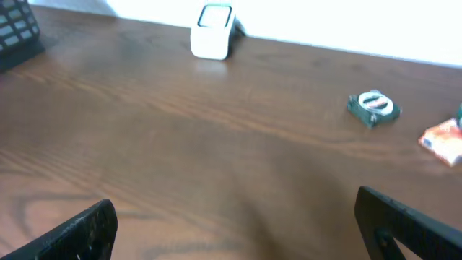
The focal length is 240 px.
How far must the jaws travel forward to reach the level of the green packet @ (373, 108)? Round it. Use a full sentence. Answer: Ignoring sideways offset, the green packet @ (373, 108) is ahead of the fingertips along the gripper's axis by 31 cm.
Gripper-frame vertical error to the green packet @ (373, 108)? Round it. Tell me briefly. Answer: Go 6 cm down.
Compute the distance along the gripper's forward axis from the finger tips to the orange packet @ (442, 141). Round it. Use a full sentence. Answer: The approach-axis offset between the TCP and the orange packet @ (442, 141) is 24 cm.
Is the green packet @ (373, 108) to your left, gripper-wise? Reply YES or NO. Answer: NO
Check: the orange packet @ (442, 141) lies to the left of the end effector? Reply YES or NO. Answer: NO
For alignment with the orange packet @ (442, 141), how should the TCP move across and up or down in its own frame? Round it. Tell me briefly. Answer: It's 32 cm right and 9 cm down.
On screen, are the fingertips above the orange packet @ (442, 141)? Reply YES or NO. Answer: NO.
